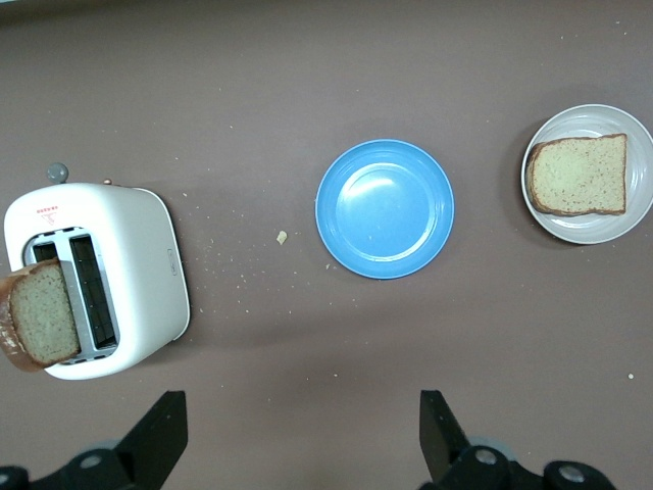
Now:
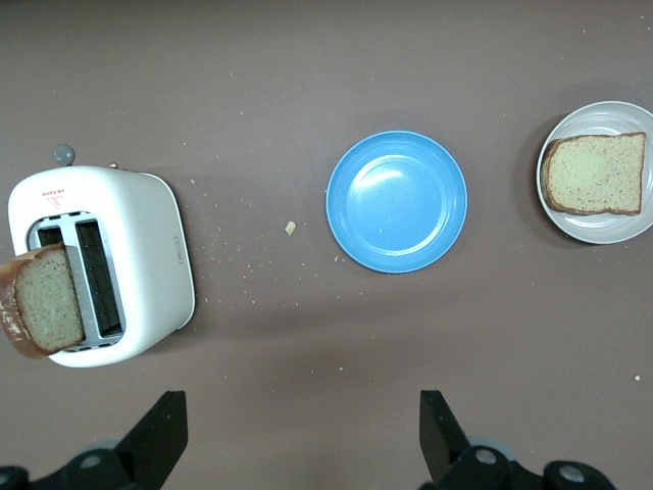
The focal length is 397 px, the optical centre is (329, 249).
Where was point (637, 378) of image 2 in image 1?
[630, 376]
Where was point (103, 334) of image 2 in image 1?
[98, 346]
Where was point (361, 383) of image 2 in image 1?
[356, 389]
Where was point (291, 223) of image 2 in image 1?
[282, 232]
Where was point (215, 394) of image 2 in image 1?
[212, 404]
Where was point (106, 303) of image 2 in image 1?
[101, 316]
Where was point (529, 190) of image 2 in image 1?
[514, 193]
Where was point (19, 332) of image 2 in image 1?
[15, 346]
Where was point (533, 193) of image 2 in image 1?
[519, 196]
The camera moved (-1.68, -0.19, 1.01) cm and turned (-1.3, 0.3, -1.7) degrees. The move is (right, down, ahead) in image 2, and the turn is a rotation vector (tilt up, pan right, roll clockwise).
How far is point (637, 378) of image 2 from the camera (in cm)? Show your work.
Match in image 1: (630, 376)
Lens distortion: small
With the camera's turn undone = (630, 376) rotated by (1.3, -0.3, 1.7) degrees = (621, 374)
Disparity in x = 621 - 637 = -16 px
Pixels from centre = 621 - 329 = 292 px
Depth = (focal length * move right - pixels from centre * move ahead) / disparity = (397 * (-1.68) - 292 * 1.01) / (-16) = (-666.96 - 294.92) / (-16) = -961.88 / (-16) = 60.1 cm
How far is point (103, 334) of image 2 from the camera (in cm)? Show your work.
Match in image 1: (98, 346)
Lens distortion: small
With the camera's turn undone = (98, 346) rotated by (1.3, -0.3, 1.7) degrees = (94, 330)
Disparity in x = 94 - 103 = -9 px, too small to triangulate
Depth by eye: about 43.8 cm
